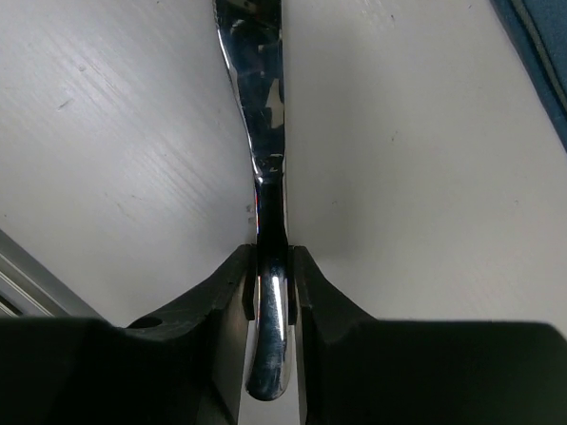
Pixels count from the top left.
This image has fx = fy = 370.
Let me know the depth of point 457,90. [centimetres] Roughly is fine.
Its depth is about 12cm.
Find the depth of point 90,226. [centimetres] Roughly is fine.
Roughly 15cm from the viewpoint.
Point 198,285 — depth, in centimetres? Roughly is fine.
Point 198,285 sits about 10cm away.
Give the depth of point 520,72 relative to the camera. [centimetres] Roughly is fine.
I'd say 12cm.
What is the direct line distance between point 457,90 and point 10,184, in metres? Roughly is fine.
Close to 0.17m.
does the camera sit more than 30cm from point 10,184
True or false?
False
